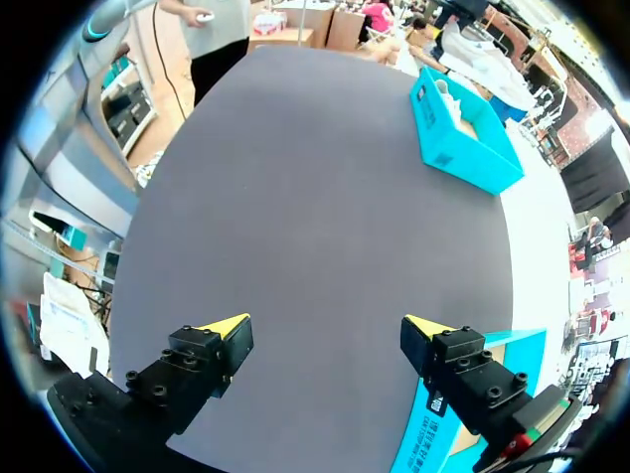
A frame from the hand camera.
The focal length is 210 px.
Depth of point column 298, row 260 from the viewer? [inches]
Depth: 14 inches.

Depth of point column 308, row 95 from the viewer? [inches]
Depth: 19 inches.

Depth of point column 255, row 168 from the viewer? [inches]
Depth: 16 inches.

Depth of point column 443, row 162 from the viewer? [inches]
Depth: 17 inches.

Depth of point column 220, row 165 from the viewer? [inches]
Depth: 15 inches.

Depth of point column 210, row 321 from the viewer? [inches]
Depth: 12 inches.

